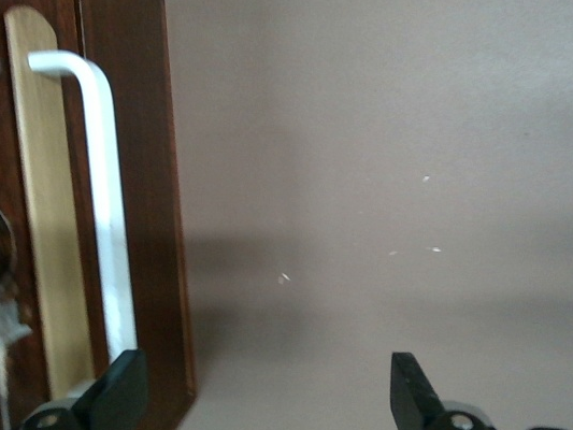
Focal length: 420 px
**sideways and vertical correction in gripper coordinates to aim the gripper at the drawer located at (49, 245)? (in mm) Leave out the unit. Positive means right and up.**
(-102, 47)

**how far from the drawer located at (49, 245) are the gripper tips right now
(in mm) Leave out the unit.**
116

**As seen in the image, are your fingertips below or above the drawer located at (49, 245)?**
below

